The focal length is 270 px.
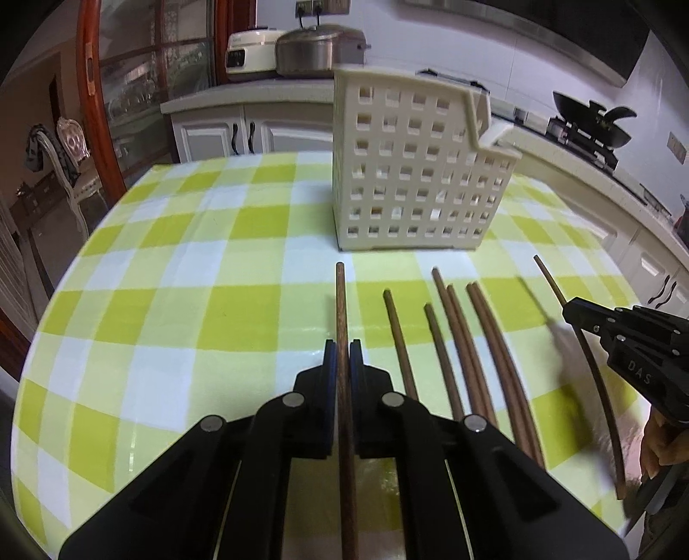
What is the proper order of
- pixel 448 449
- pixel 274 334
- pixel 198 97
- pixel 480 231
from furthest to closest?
pixel 198 97
pixel 480 231
pixel 274 334
pixel 448 449

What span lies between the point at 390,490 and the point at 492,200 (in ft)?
0.75

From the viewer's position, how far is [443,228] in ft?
0.71

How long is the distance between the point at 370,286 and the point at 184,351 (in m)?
0.14

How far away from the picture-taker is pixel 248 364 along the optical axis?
15.3 cm

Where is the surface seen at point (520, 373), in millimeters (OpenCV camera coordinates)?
(128, 65, 154)

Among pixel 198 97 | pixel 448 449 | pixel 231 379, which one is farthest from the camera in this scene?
pixel 198 97

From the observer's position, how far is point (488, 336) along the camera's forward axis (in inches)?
6.82

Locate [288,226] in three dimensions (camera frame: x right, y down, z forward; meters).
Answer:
(-0.053, -0.055, 0.249)

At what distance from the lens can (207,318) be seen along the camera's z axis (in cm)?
17.4

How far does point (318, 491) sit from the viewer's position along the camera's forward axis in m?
0.11

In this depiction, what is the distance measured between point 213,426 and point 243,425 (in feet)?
0.04

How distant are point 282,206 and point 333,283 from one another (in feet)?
0.41

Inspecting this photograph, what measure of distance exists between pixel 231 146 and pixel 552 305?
2.827 ft

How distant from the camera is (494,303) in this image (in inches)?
7.79

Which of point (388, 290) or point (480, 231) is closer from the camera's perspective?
point (388, 290)

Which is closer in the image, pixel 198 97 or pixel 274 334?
pixel 274 334

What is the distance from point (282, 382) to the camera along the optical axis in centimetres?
14.8

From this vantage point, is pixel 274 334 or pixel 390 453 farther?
pixel 274 334

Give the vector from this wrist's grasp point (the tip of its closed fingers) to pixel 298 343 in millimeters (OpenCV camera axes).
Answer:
(-29, 4, 36)

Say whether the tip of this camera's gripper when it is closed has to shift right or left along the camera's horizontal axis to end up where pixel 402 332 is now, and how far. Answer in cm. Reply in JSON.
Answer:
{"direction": "right", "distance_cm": 4.0}

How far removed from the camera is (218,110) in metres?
0.61

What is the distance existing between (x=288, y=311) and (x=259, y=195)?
17.2 centimetres

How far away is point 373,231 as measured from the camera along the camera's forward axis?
0.21 m

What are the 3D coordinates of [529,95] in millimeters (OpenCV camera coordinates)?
(724, -732, 643)

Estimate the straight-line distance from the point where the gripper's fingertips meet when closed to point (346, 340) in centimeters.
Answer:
0.8

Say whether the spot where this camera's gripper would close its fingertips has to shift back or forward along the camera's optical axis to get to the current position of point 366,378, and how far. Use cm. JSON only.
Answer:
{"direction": "back", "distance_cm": 4.0}
